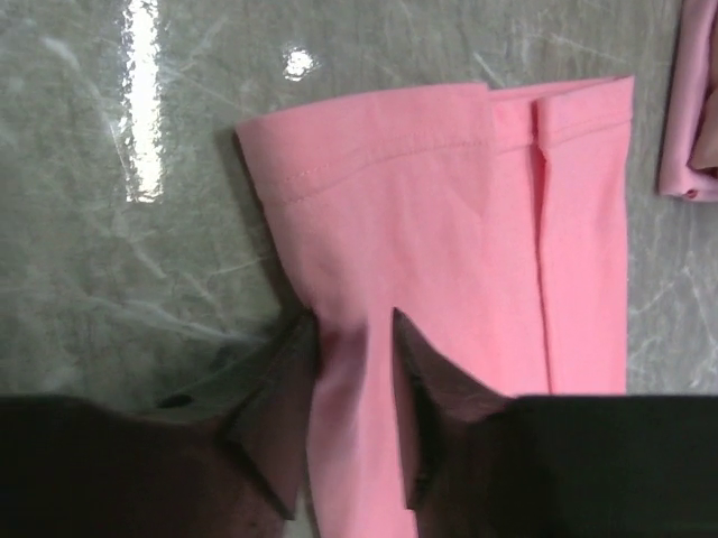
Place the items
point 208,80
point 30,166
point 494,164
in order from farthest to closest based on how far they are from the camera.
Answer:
1. point 494,164
2. point 208,80
3. point 30,166

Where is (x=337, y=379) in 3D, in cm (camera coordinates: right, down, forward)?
(-1.1, 4.0, 15.5)

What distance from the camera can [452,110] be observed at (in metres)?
0.167

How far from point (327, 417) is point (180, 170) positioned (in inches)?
3.72

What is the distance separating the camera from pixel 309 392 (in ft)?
0.413

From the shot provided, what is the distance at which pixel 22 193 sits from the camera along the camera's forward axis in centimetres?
10.0

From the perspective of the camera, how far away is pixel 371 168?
150 mm

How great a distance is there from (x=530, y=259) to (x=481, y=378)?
65mm

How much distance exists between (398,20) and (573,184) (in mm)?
129

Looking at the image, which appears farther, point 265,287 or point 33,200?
point 265,287

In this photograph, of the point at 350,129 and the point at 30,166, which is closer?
the point at 30,166

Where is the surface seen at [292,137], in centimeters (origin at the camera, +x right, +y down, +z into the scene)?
(-2.2, -3.7, 12.6)

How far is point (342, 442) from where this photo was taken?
15.9cm

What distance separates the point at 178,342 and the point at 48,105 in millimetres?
67

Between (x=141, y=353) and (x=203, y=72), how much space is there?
79 millimetres

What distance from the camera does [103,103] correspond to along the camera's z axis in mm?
107

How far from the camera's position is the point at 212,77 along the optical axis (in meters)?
0.121

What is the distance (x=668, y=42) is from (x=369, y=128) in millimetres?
266

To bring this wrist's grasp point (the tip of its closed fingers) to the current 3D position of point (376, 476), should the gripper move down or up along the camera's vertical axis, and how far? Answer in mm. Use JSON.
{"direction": "down", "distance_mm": 66}

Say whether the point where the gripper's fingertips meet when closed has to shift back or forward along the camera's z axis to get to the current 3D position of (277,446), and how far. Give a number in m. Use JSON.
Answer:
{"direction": "back", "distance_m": 0.063}

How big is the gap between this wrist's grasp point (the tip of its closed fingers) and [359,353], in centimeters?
1.5

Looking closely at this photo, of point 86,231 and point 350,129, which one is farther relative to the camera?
point 350,129

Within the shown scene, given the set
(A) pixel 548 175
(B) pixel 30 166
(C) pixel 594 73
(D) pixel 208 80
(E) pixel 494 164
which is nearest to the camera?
(B) pixel 30 166

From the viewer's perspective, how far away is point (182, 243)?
12.3 cm

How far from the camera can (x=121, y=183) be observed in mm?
112

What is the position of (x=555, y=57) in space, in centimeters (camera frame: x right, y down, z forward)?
(9.3, -10.4, 21.7)

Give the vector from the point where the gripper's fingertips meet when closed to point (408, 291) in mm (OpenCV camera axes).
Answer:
(21, -9, 23)
